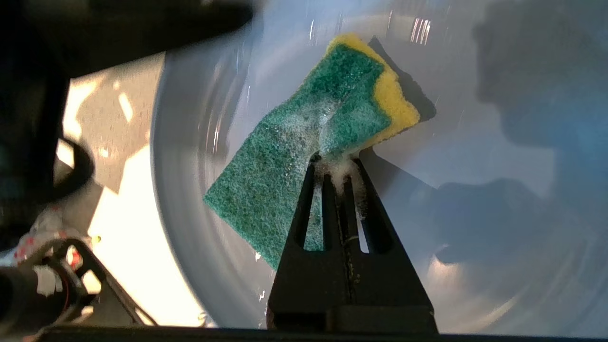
how far the sponge located at 294,157 from the surface at 110,129
Report lengths in cm. Answer in a sentence. The straight-line distance between the sponge located at 294,157 and the surface at 110,129 is 38cm.
From this vantage point, how far off is the sponge located at 294,157? Report lengths in cm. Answer in a sentence. From the lens, the sponge located at 294,157 is about 13cm away.
Which would the camera see as farther away: the surface at 110,129 or the surface at 278,226? Answer in a sentence. Out of the surface at 110,129 and the surface at 278,226, the one further from the camera is the surface at 110,129.
If I'm looking through this camera, how far away is the surface at 261,157? Report lengths in cm. Answer in a sentence. In camera coordinates, the surface at 261,157 has a depth of 14cm.
Distance of the surface at 135,253 from camera < 71cm? (yes/no) yes
what depth is the surface at 67,307 at
Report lengths in cm. Answer in a sentence. Along the camera's viewing axis, the surface at 67,307 is 39cm out.
How far into the scene is the surface at 107,190, counting from the camera? Report lengths in cm. Tell me briefly. The surface at 107,190 lies at roughly 40cm from the camera.
How far does the camera sit from the surface at 128,121? Report lengths in cm. Answer in a sentence. As far as I can tell, the surface at 128,121 is 40cm from the camera.
